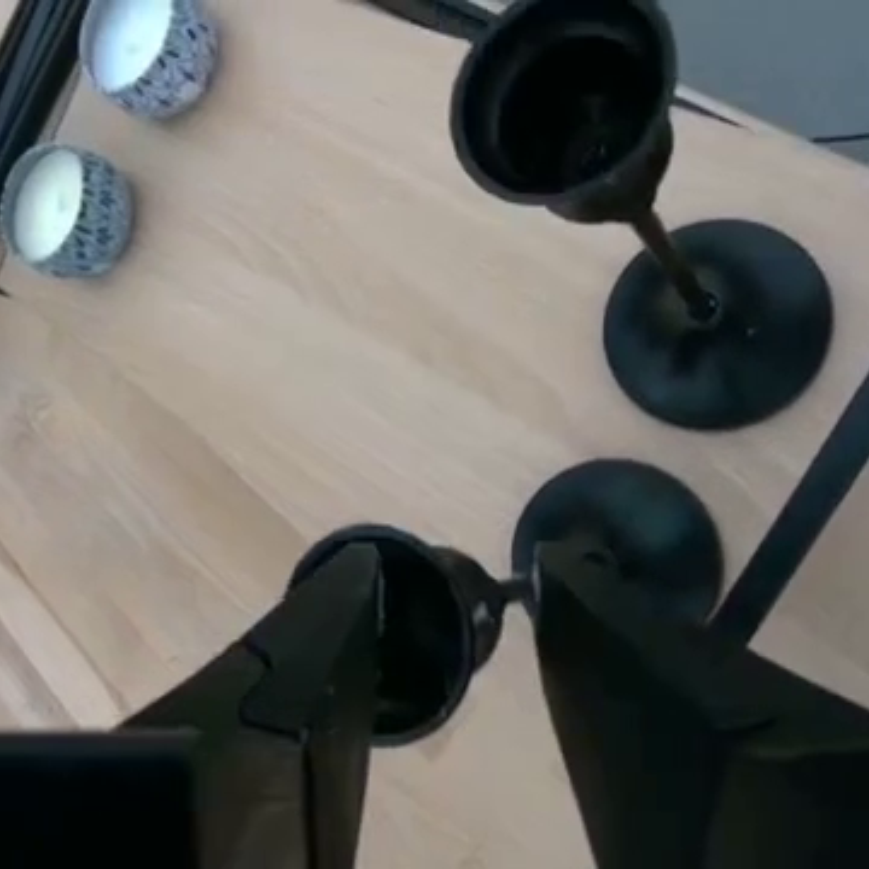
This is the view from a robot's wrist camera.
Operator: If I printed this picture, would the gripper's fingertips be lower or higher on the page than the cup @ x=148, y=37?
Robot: lower
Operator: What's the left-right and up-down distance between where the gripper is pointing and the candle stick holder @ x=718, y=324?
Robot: right: 0.091 m / up: 0.006 m
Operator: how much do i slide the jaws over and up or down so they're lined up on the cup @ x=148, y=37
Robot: left: 0.113 m / up: 0.102 m
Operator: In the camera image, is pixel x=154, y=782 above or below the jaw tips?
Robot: below
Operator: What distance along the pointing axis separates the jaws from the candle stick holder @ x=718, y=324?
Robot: about 0.134 m
